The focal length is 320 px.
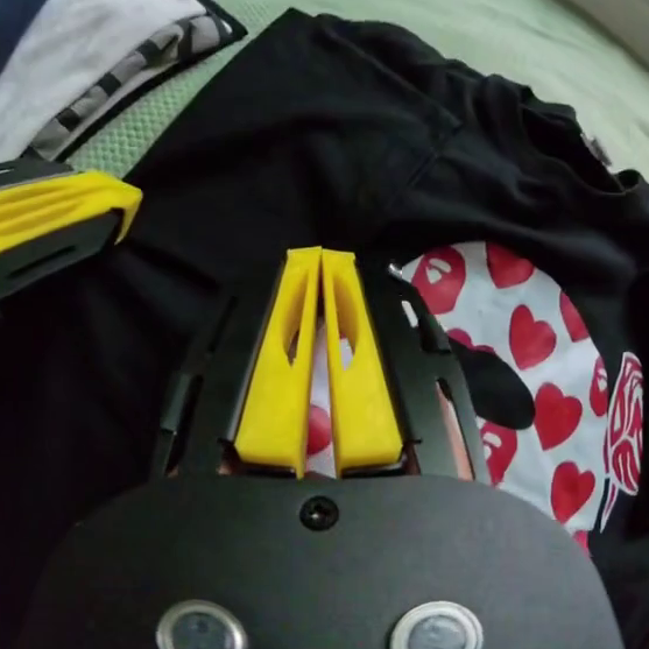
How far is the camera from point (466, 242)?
6.41 inches

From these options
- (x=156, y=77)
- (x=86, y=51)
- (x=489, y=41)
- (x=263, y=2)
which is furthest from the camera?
(x=489, y=41)

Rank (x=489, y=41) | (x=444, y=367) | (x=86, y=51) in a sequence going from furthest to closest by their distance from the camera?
(x=489, y=41)
(x=86, y=51)
(x=444, y=367)

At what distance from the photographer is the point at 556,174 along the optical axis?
16.4 centimetres

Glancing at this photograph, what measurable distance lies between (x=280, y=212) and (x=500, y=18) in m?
0.485

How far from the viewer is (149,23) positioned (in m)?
0.126

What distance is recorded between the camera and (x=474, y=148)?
178 millimetres

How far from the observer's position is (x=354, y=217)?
0.508ft

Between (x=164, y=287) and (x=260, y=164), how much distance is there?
0.078 meters

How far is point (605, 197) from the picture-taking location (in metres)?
0.164

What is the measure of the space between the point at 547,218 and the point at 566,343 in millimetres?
78

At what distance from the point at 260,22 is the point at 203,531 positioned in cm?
32.3

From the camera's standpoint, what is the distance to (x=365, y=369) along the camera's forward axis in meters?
0.078

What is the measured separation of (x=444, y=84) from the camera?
0.184 m

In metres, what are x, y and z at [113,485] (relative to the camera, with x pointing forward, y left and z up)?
(0.122, 0.094, -0.076)

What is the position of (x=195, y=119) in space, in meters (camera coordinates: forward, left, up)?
(0.144, 0.072, 0.108)

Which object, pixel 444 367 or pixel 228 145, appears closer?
pixel 444 367

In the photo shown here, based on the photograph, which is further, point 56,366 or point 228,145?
point 228,145

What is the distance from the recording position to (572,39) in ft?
1.122

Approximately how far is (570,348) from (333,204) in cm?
16.0

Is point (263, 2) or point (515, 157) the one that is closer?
point (515, 157)

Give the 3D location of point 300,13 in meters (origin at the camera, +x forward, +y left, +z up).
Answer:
(0.170, 0.021, 0.232)
